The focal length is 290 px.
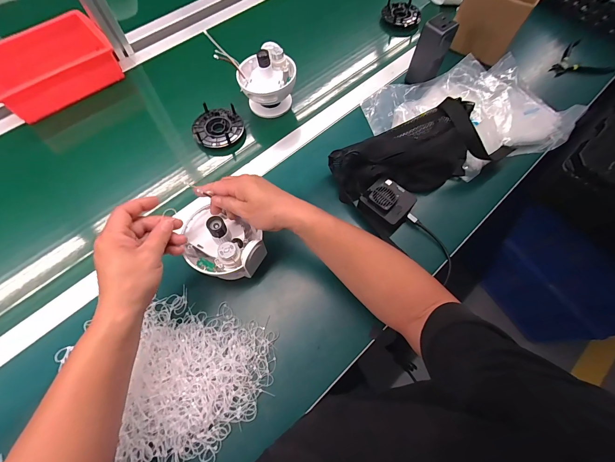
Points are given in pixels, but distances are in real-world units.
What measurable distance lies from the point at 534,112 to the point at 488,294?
807mm

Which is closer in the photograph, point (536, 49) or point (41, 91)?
point (41, 91)

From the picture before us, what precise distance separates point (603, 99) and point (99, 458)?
0.931m

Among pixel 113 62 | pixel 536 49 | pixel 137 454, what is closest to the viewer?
pixel 137 454

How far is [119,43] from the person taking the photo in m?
0.651

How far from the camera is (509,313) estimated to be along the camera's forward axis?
1115mm

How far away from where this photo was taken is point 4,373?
1.363 feet

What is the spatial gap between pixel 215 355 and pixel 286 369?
105 millimetres

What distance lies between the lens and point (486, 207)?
0.514 metres

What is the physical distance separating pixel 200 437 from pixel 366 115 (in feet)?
2.014

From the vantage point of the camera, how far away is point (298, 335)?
43.7 centimetres

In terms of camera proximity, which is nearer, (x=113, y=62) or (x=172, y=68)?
(x=113, y=62)

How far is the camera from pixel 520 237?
870 mm

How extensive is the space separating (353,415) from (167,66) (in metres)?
0.836

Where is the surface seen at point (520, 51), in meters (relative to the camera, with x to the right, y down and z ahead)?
(0.538, -0.454, 0.732)

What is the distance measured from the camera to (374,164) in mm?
495

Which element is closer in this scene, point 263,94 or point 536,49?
point 263,94

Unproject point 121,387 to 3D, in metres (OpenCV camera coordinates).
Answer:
(-0.202, 0.169, 0.314)

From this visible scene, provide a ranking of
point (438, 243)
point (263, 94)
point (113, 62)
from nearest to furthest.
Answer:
point (438, 243) → point (263, 94) → point (113, 62)

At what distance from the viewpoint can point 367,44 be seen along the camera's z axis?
69.7 centimetres

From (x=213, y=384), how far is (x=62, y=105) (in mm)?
654

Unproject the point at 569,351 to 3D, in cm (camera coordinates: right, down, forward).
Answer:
(100.9, 46.3, 111.6)

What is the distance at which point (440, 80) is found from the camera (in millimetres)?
597
